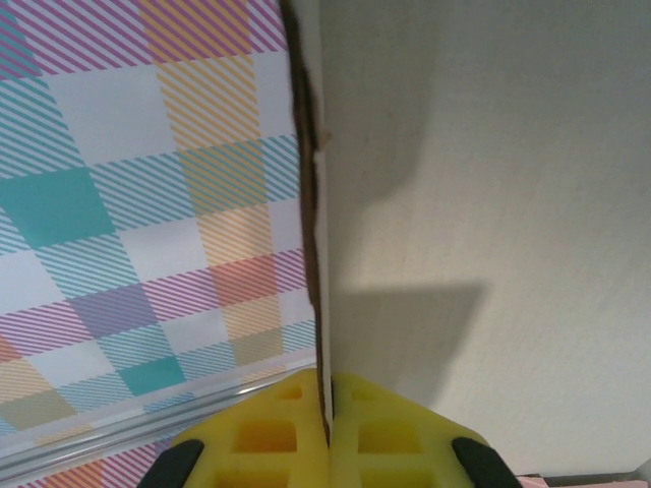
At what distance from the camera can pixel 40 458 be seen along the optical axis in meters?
0.666

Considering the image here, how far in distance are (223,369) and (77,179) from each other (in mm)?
423

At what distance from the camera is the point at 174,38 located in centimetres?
34.2

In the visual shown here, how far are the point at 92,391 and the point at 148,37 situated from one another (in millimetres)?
546

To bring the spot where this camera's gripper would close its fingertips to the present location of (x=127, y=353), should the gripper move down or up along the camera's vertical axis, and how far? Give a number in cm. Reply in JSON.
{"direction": "down", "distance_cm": 12.6}

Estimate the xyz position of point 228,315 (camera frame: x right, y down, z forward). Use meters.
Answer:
(-0.141, 0.107, 0.610)

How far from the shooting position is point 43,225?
0.418 m

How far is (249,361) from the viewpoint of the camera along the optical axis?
2.334 ft

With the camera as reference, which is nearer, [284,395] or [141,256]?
[284,395]

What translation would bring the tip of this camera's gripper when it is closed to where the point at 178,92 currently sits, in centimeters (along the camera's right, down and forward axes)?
(-13.5, -17.9, 27.9)

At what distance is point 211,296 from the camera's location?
56.8cm

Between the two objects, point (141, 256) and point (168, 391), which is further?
point (168, 391)

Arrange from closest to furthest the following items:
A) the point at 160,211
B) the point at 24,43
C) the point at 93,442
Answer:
the point at 24,43, the point at 160,211, the point at 93,442

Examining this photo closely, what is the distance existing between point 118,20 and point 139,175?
0.479ft

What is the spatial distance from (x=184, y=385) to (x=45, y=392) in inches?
8.05

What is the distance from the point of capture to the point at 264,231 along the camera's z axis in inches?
20.41

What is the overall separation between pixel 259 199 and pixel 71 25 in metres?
0.240

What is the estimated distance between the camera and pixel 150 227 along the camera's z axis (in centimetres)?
46.0

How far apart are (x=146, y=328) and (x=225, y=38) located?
0.410 m

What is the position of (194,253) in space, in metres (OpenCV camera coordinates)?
(-0.160, 0.010, 0.507)

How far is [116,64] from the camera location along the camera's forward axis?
1.121ft

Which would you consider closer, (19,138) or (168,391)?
(19,138)

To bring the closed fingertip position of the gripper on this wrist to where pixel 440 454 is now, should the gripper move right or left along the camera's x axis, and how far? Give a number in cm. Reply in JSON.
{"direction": "right", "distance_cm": 1.7}

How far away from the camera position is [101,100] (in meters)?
0.356

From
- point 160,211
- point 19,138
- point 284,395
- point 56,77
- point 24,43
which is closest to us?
point 284,395

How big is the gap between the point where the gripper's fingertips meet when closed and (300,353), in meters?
0.673

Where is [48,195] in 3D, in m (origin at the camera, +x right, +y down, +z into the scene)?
(-0.274, -0.050, 0.399)
